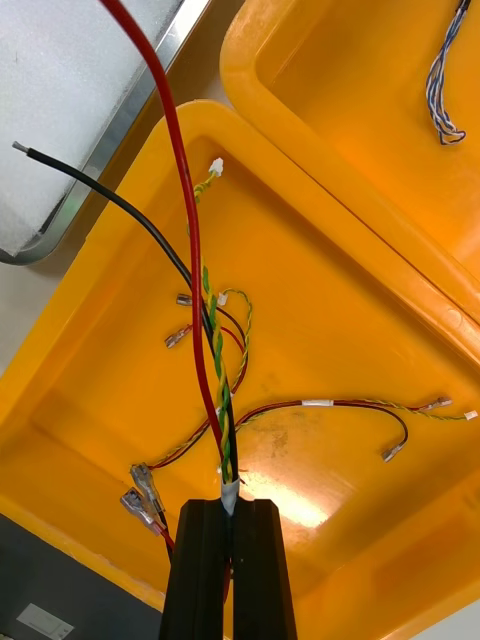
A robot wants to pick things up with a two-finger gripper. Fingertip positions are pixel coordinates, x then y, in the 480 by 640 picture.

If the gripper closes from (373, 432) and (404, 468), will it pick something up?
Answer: Yes

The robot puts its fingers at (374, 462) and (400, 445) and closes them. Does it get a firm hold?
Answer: No

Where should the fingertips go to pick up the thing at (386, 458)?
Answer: [[370, 430], [413, 467]]

